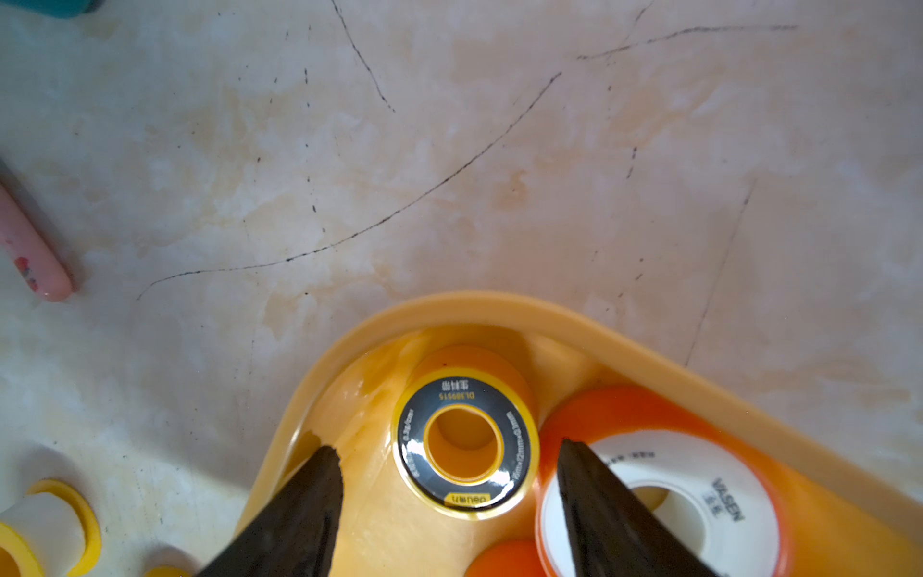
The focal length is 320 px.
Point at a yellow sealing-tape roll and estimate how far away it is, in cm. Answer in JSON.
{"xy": [463, 425], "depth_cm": 12.4}
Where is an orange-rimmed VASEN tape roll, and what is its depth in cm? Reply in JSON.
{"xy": [693, 473], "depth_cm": 9.9}
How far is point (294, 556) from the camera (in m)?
0.070
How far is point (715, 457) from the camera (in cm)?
9.7
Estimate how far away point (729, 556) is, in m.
0.101
